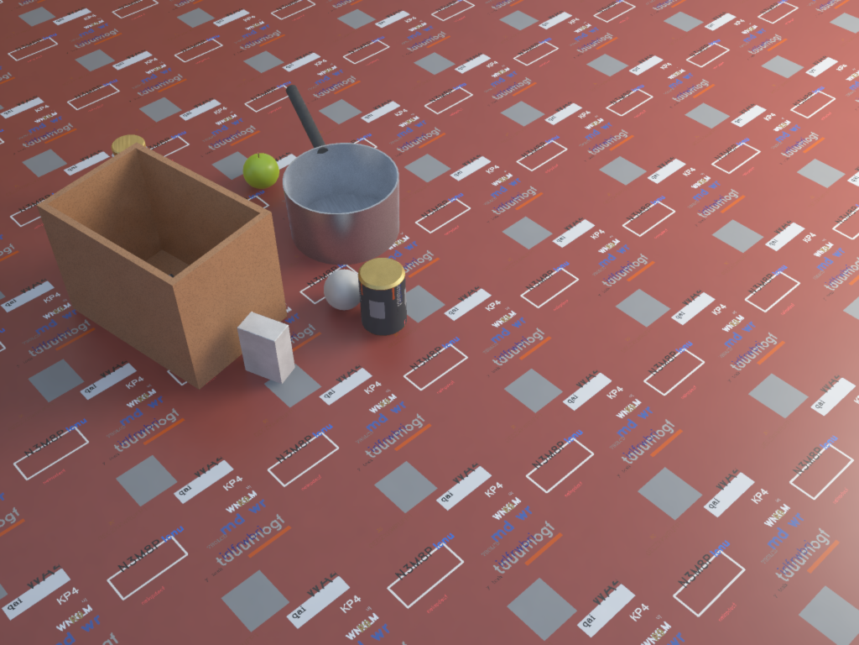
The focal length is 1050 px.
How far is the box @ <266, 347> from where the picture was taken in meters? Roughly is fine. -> 1.6
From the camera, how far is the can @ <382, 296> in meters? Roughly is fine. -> 1.6
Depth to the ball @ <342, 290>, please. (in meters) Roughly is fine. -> 1.7
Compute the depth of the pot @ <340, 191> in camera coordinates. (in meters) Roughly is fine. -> 2.0
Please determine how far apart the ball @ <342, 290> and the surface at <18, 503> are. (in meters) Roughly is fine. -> 0.6
